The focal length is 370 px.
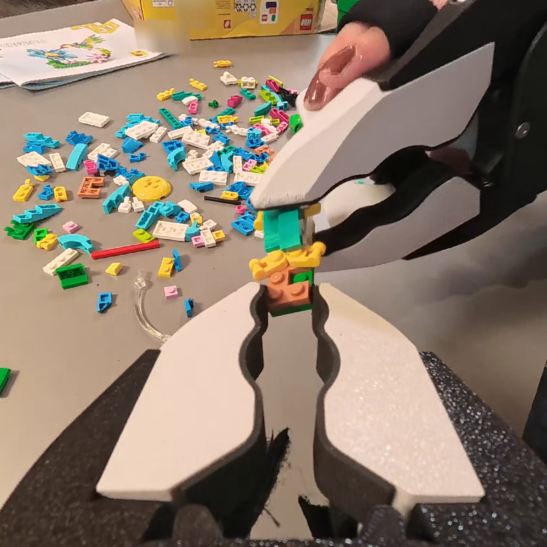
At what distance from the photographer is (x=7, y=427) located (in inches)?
7.45

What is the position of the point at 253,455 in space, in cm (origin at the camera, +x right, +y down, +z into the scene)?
(-0.4, 3.6, 6.7)

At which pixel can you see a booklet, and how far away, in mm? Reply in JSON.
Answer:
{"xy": [50, 53], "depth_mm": 492}

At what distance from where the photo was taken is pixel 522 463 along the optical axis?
0.205ft

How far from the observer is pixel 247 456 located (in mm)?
67

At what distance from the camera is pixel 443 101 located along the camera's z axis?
13.1 centimetres

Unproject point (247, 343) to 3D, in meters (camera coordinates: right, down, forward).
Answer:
(-0.006, 0.019, 0.095)

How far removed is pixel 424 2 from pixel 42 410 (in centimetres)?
24.7

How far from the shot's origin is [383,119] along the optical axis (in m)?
0.127

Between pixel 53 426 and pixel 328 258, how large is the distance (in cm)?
16.8

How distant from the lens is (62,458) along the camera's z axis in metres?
0.066

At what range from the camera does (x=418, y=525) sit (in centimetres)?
5.6

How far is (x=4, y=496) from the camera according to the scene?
167 millimetres

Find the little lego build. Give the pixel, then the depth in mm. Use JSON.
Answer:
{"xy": [287, 261], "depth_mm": 134}
